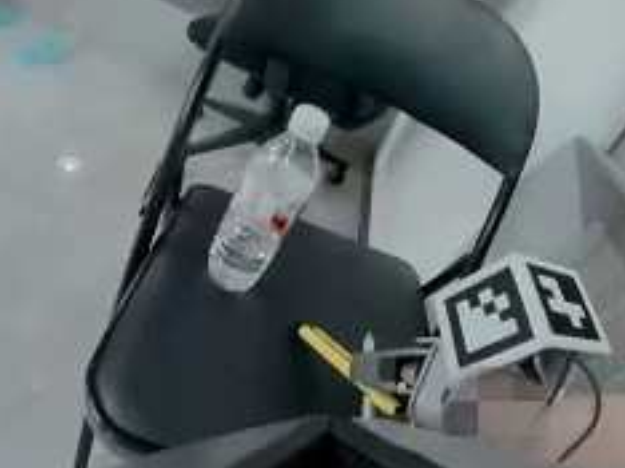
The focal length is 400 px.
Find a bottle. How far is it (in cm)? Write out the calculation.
Location: (263, 201)
Edges: (240, 179), (297, 215)
Size in pixels = sqrt((297 - 240)**2 + (215 - 179)**2) = 67 px
Actual size ~ 6.3 cm
Depth = focal length * actual size / size in pixels = 400 * 6.3 / 67 = 37.6 cm
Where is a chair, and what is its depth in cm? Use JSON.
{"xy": [193, 354], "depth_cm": 37.7}
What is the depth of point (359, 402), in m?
0.424
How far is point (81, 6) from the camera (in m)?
1.556
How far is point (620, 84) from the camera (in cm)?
46.6
